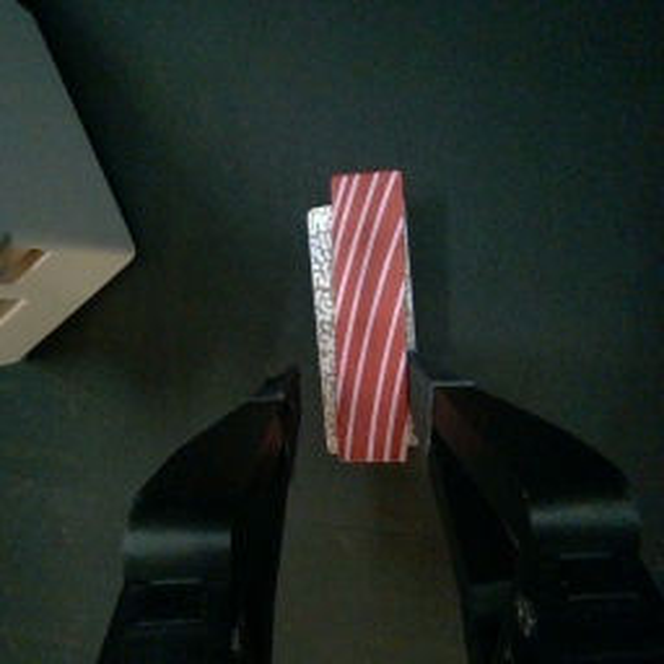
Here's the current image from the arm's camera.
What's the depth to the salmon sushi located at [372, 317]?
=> around 5.4 inches
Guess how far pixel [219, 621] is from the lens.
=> around 2.7 inches
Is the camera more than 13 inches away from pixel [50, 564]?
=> no
